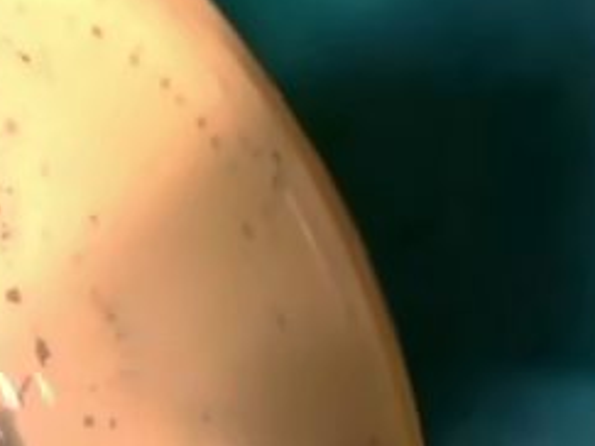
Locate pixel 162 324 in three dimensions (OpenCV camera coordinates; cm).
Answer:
(-1.9, 1.5, 11.8)

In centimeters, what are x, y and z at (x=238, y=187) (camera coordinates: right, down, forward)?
(-0.7, -0.5, 11.1)

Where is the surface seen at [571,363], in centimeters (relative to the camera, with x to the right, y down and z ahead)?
(3.6, 1.9, 10.1)

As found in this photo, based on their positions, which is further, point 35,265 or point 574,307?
point 35,265

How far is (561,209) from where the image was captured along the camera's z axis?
98 mm

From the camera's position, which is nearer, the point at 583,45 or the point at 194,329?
the point at 583,45

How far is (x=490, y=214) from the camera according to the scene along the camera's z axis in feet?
0.33

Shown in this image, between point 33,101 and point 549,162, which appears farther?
point 33,101

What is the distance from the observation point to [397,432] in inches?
4.24

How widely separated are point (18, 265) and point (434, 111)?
6.6 cm

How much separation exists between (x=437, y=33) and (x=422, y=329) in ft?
0.13

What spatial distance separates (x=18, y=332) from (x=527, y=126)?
0.266 ft

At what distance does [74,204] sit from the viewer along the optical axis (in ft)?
0.39

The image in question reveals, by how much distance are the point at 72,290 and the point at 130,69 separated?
3.3 cm

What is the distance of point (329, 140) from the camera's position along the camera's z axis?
10.7 cm

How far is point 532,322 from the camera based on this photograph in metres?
0.10

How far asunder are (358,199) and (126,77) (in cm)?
3.6

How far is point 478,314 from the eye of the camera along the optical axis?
0.10 metres

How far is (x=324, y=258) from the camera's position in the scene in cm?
10.8

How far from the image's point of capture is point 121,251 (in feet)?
0.39
